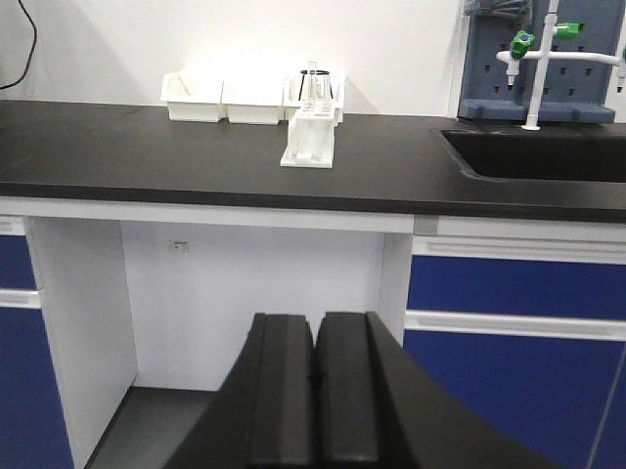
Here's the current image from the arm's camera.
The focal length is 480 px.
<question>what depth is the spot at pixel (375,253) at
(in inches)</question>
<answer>47.0in</answer>
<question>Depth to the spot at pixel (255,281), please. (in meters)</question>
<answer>1.240m</answer>
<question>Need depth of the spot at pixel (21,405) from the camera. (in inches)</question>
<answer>38.6in</answer>
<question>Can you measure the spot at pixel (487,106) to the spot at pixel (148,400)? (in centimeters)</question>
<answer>123.5cm</answer>
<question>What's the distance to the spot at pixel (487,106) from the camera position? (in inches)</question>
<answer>52.2in</answer>
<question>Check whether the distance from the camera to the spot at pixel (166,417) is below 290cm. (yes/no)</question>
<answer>yes</answer>
